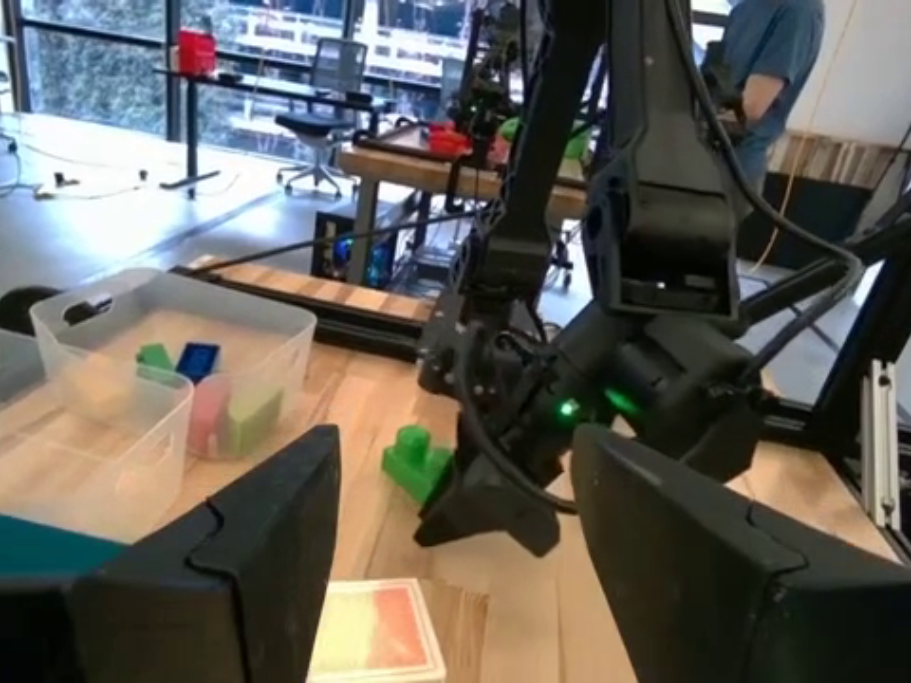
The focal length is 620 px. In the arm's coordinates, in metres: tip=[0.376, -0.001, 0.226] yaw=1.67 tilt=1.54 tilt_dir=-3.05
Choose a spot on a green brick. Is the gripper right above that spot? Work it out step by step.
Green brick: pixel (412, 461)
Going straight down, the gripper lands: below the picture
Error right in the picture: about 0.020 m
Error up in the picture: about 0.309 m
Picture right, in the arm's axes = (cos(yaw), sin(yaw)) = (cos(1.67), sin(1.67)) = (-0.099, 0.995)
Picture up, in the arm's axes = (-sin(yaw), cos(yaw)) = (-0.995, -0.099)
Move = error right * picture right + error up * picture up = 0.020 * (-0.099, 0.995) + 0.309 * (-0.995, -0.099) = (-0.309, -0.011) m
Goal = tip + move = (0.376, -0.001) + (-0.309, -0.011) = (0.067, -0.012) m
Length of the move = sqrt((-0.309)^2 + (-0.011)^2) = 0.309 m
Lined up (within 0.02 m)? 0.309 >= 0.02, so no
